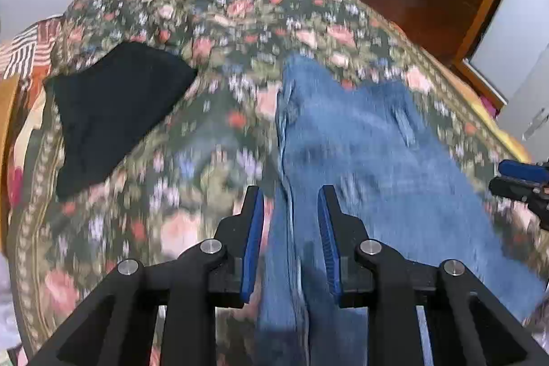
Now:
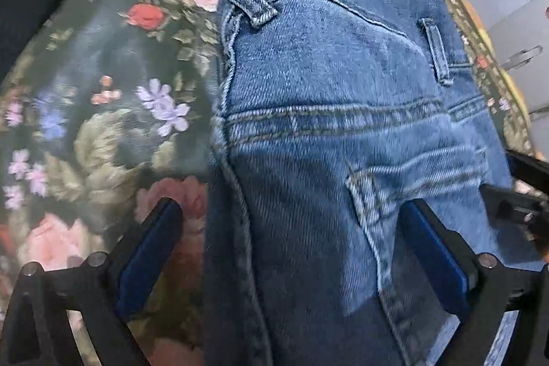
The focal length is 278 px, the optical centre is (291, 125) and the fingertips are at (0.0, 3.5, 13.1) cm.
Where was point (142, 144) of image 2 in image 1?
[239, 180]
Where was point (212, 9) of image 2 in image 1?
[272, 116]
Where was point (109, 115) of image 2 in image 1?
[220, 165]
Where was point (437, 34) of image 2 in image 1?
[406, 116]
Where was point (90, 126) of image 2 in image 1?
[209, 170]
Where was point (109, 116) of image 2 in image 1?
[220, 166]
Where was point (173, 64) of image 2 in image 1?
[254, 144]
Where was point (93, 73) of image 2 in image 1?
[210, 146]
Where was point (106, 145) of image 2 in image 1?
[218, 180]
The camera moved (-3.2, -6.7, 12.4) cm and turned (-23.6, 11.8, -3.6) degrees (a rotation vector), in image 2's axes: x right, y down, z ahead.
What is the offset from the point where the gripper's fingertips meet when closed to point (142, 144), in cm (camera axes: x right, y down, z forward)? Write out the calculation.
Match in image 1: (239, 180)
Lens distortion: noticeable, but triangulation still works here
With the camera's turn undone = (239, 180) rotated by (23.6, -11.8, 3.6) degrees = (175, 58)
Parallax in y = 58 − 144 = -86 px
Pixels from centre = 58 − 125 = -67 px
Depth = (focal length × move down − pixels from centre × move ahead) ÷ parallax = (278 × (-6.7) − (-67) × 12.4) ÷ (-86) = (-1862.6 − (-830.8)) ÷ (-86) = -1031.8 ÷ (-86) = 12.0 cm
Right of the camera ≈ -7.1 cm
Down from the camera ≈ 0.9 cm
Offset = (right, down, depth) − fingertips = (-7.1, 0.9, 12.0) − (0.0, 3.5, 13.1) = (-7.1, -2.6, -1.1) cm
Would the fingertips close on that exact spot? no
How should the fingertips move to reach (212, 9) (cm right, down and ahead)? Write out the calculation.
Match in image 1: (272, 116)
Lens distortion: too large to triangulate
Estimated depth ≈ 15.3 cm
Right of the camera ≈ -4.7 cm
Down from the camera ≈ -7.0 cm
Offset = (right, down, depth) − fingertips = (-4.7, -7.0, 15.3) − (0.0, 3.5, 13.1) = (-4.7, -10.5, 2.2) cm
Would the fingertips close on that exact spot? no
